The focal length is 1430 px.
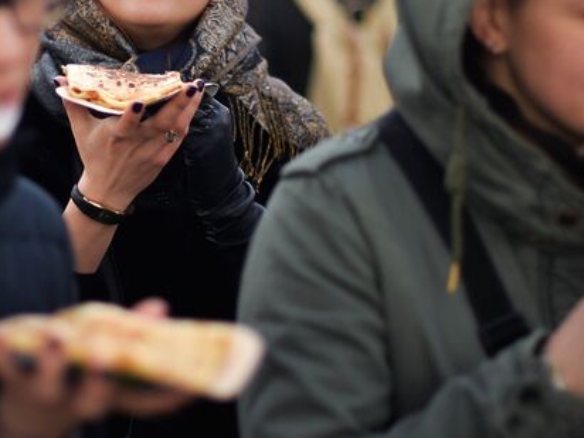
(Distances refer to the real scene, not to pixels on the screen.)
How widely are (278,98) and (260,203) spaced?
289mm

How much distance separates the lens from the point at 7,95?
5.65ft

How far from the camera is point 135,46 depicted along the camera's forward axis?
3.38 m

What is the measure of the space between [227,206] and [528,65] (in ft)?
3.32

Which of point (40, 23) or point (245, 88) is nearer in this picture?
point (40, 23)

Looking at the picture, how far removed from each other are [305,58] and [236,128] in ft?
8.46

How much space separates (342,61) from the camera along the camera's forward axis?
5874mm

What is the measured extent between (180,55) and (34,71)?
1.13ft

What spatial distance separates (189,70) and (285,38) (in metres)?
2.68

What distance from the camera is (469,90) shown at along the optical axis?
2.21m

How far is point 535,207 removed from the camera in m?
2.22

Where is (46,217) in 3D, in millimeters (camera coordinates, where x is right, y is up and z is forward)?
(-356, 2, 2065)

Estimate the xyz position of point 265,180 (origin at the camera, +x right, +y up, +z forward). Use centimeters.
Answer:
(-6, 9, 343)

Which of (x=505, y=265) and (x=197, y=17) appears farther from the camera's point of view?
(x=197, y=17)

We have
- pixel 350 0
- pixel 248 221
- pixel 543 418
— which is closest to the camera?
pixel 543 418

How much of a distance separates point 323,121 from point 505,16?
4.42ft

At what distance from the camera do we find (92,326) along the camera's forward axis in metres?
1.70

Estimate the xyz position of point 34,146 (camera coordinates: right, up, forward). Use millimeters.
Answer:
(-582, 163, 3222)

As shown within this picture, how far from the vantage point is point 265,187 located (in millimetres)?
3432

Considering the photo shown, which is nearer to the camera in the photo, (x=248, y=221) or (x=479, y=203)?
(x=479, y=203)

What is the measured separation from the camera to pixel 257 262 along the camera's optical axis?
89.1 inches

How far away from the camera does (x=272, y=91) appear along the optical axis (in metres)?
3.49

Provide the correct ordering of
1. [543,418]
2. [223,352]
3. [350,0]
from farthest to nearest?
1. [350,0]
2. [543,418]
3. [223,352]
